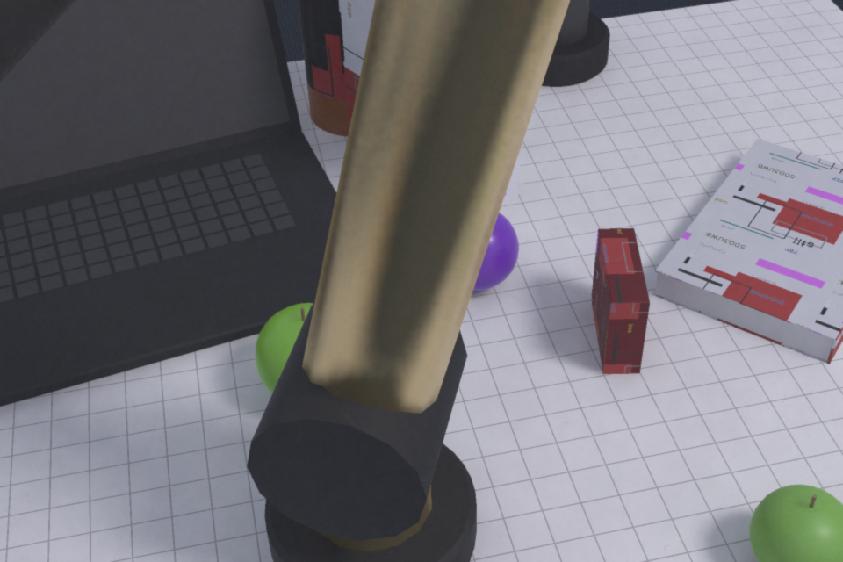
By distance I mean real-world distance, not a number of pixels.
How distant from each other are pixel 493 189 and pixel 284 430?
18.3 cm

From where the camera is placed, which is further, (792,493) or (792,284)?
(792,284)

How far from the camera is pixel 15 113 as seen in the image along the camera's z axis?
0.98m

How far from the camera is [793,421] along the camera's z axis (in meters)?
0.80

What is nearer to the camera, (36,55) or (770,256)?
(770,256)

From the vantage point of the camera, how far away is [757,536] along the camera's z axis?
0.69 metres

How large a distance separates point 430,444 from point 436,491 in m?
0.11

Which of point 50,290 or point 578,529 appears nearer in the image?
point 578,529

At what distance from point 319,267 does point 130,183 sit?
0.21 metres

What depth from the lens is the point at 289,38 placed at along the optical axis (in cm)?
278.4

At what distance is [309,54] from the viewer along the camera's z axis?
1.04 m

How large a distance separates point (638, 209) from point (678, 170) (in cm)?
6.8

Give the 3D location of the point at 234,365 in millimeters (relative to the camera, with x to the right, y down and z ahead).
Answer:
(-139, 63, 856)

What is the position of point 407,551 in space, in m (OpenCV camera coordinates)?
(-0.009, 0.161, 0.689)

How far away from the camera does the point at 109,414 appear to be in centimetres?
82.4

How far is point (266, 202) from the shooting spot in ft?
3.22

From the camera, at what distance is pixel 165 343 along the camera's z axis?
0.86 metres

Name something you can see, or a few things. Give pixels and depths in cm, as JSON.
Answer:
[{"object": "book", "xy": [767, 252], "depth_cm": 89.7}]
